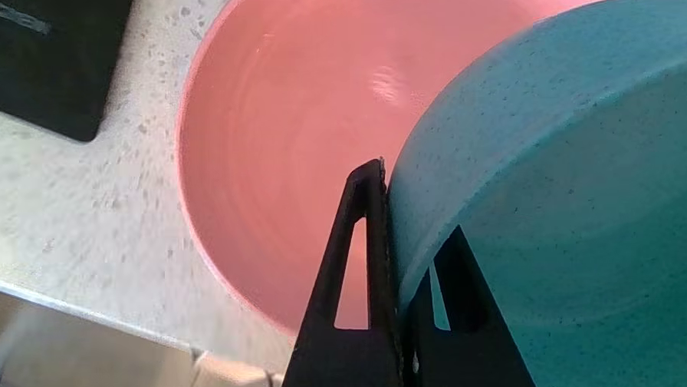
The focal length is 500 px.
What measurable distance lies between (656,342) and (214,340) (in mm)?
216

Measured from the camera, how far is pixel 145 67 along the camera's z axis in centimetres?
21.0

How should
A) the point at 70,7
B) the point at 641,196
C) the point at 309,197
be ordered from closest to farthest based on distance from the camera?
1. the point at 641,196
2. the point at 70,7
3. the point at 309,197

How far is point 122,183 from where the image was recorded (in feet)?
0.765

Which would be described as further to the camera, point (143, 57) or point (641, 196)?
point (143, 57)

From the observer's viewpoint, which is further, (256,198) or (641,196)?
(256,198)

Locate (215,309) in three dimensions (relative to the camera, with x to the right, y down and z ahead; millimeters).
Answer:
(-70, 63, 268)

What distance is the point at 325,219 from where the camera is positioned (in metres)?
0.239

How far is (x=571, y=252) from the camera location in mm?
152

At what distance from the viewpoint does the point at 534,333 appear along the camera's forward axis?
0.155 metres

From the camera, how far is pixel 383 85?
0.716 ft

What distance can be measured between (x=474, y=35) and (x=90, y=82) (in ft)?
0.528

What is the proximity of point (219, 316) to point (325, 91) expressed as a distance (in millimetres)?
138

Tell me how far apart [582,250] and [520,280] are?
0.021 metres

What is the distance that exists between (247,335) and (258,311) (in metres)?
0.055

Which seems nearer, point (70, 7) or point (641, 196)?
point (641, 196)

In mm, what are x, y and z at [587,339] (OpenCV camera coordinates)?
(74, 44, 150)

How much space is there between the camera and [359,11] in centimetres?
20.1

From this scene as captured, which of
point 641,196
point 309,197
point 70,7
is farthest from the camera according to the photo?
point 309,197

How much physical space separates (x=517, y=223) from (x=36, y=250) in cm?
23.0

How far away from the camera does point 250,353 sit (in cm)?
28.2

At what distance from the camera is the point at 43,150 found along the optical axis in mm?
223

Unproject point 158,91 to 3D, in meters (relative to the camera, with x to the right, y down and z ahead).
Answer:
(-0.081, -0.044, 0.215)
